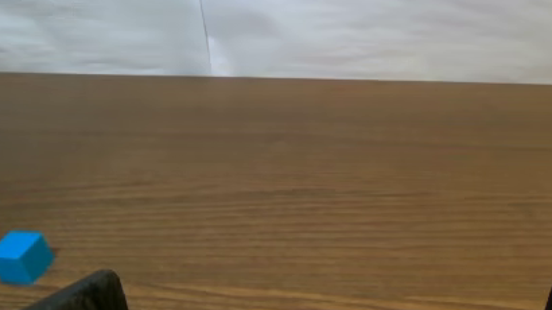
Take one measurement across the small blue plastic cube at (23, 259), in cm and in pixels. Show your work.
Physical size ≈ 3.9 cm
Opposite edges: (3, 237), (39, 277)
Size in pixels = √((39 - 3)² + (277 - 237)²) = 54 px
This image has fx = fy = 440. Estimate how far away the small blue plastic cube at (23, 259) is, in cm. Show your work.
Depth = focal length × physical size / size in pixels = 440 × 3.9 / 54 = 31.8 cm
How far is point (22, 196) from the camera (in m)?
0.412
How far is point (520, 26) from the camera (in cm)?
57.5
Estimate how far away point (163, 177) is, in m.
0.436
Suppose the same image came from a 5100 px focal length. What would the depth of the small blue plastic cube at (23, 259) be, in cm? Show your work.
Depth = focal length × physical size / size in pixels = 5100 × 3.9 / 54 = 368.3 cm
